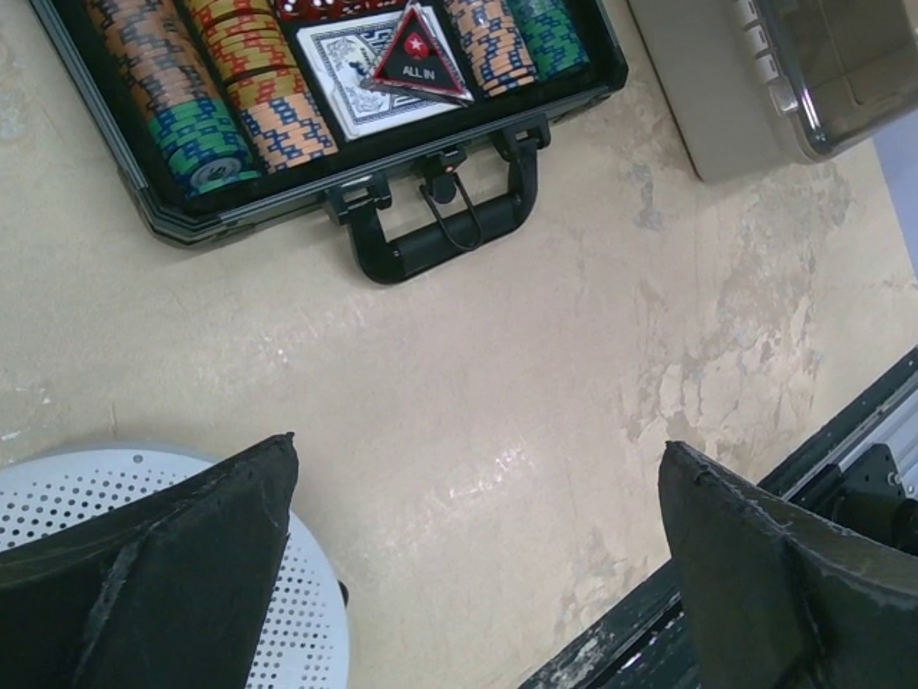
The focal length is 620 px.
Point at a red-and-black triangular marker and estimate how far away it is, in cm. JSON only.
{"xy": [415, 68], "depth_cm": 36.7}
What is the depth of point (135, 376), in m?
0.31
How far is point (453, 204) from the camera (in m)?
0.40
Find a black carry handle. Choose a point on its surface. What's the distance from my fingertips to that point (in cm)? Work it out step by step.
Where the fingertips would meet: at (478, 451), depth ≈ 14.8 cm
Black carry handle: at (393, 259), depth ≈ 36.2 cm
Forward = object depth − fingertip depth = 36.2 − 14.8 = 21.4 cm
Right of the fingertips ≈ -6.1 cm
Down from the fingertips ≈ -7.7 cm
Total distance = √(forward² + right² + down²) = √(21.4² + (-6.1)² + (-7.7)²) = 23.5 cm
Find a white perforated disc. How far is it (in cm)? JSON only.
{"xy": [39, 495], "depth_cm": 23.6}
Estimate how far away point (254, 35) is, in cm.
31.0
